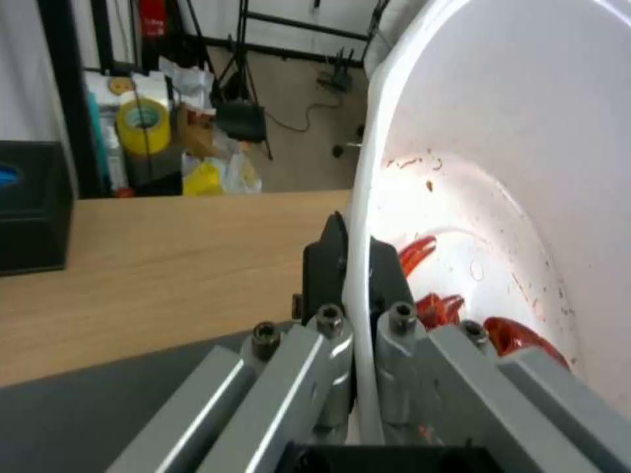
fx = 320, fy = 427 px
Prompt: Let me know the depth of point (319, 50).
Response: It's about 2896 mm away.

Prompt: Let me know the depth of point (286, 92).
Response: It's about 2571 mm away.

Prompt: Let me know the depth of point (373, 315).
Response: It's about 109 mm away.

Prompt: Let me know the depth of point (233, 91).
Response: It's about 2121 mm away.

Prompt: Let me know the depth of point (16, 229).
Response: It's about 414 mm away.

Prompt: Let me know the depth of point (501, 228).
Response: It's about 226 mm away.

